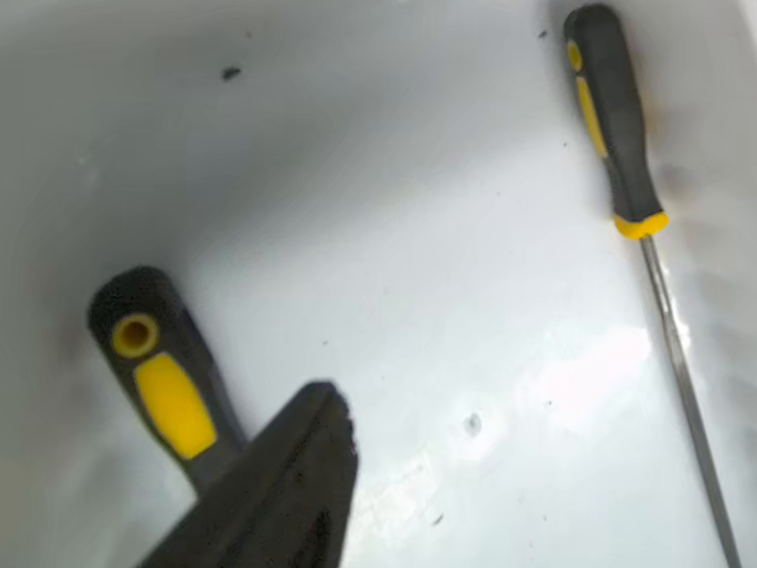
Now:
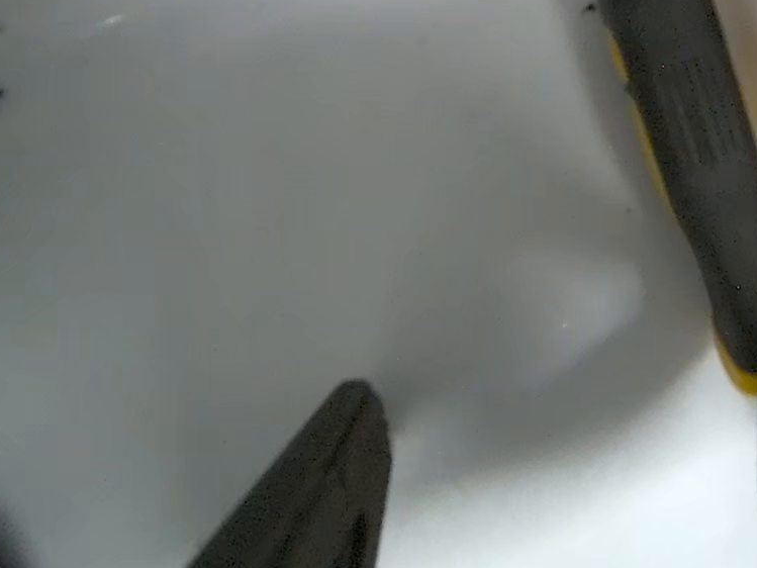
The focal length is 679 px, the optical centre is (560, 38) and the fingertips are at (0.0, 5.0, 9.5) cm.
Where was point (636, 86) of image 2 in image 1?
[584, 71]
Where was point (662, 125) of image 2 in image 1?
[597, 91]
